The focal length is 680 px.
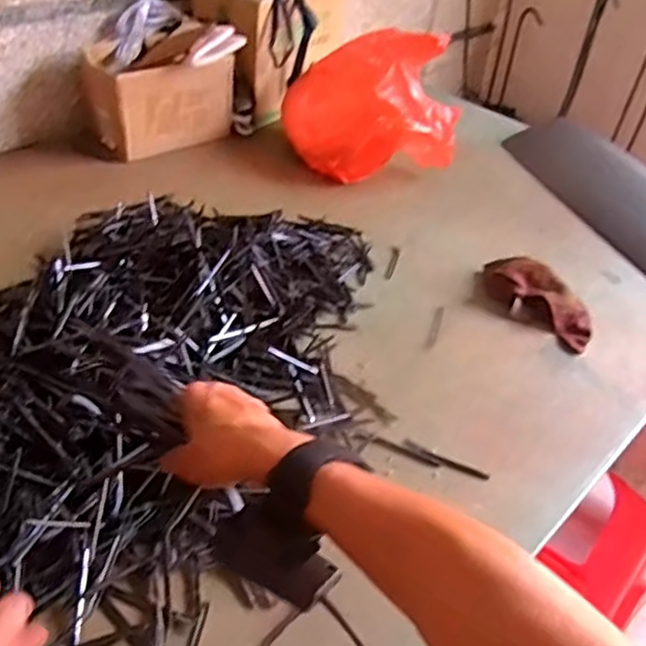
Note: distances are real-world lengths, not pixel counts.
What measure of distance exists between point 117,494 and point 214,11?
93.5 cm

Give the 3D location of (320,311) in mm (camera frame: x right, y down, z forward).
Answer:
(-3, -15, 871)

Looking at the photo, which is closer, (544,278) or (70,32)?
(544,278)

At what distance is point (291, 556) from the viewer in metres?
0.38

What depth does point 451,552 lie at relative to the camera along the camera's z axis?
31.6 cm

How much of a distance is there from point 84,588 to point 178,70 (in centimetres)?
86.9

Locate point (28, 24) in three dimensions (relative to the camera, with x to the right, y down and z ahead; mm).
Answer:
(-483, -490, 1109)

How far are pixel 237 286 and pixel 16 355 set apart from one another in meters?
0.26

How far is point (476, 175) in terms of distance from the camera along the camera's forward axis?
3.988 feet

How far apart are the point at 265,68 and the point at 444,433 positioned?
2.652 ft

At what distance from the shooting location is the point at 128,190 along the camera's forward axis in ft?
3.53

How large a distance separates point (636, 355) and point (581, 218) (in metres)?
0.37

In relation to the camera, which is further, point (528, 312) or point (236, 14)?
point (236, 14)

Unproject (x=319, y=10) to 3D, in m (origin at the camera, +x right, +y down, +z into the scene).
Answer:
(-0.006, -0.597, 1.290)

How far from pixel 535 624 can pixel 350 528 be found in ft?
0.34

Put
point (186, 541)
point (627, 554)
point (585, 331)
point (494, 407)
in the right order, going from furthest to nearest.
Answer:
point (627, 554) → point (585, 331) → point (494, 407) → point (186, 541)

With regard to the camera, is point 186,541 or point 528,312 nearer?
point 186,541

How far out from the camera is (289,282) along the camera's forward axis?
86.5cm

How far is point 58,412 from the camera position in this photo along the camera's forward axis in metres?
0.65

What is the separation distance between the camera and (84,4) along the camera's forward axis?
1161mm

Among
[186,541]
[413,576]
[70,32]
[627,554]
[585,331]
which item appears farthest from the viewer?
[70,32]

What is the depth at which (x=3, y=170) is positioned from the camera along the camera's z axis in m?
1.09

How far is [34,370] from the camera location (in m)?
0.67
